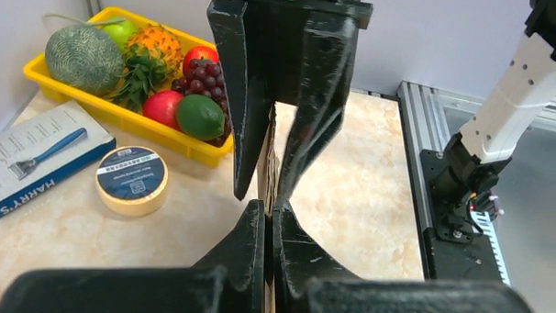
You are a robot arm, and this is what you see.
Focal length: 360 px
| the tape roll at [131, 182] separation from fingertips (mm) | 424 |
